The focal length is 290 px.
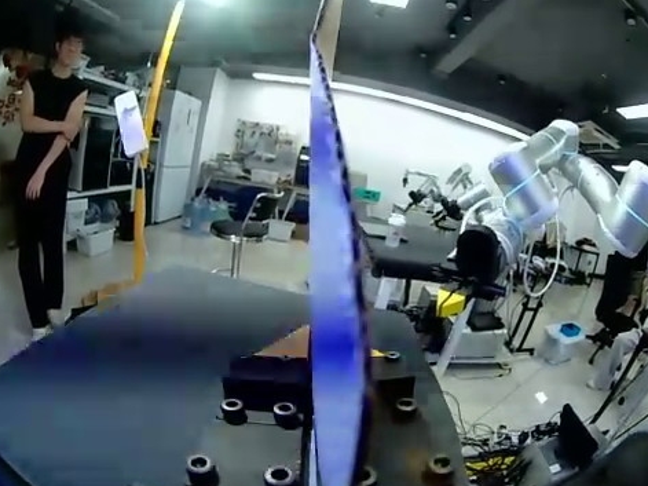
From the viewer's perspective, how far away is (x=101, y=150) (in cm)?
232.4

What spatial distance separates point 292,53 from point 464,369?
4.888 meters

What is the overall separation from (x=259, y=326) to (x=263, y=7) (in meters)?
4.122

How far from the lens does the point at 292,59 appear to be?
4083mm

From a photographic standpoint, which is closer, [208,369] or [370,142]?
[208,369]

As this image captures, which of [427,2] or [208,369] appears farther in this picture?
[427,2]

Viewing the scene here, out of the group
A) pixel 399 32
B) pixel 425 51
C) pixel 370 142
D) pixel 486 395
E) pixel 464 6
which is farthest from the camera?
pixel 370 142

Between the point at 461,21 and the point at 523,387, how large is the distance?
370.9 centimetres

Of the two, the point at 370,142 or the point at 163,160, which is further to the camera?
the point at 370,142

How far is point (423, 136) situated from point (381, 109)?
0.869 metres

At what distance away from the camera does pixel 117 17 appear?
7.661ft

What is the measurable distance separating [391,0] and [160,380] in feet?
7.996

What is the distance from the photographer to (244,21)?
3.296 m

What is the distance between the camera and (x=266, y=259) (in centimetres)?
328.8

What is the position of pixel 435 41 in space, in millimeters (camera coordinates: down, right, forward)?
(-2914, 1665, 3292)

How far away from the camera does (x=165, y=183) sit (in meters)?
3.585

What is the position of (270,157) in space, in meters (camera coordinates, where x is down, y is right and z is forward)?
(-1.451, -0.917, 4.754)

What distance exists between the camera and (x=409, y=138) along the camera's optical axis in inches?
183.06

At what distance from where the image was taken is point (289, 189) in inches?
172.39

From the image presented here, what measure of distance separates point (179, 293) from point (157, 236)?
3.085 m

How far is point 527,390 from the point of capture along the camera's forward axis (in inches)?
56.23

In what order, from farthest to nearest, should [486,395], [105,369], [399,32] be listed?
[399,32]
[486,395]
[105,369]

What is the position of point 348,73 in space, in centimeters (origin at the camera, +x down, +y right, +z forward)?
(-272.0, 41.0, 411.3)
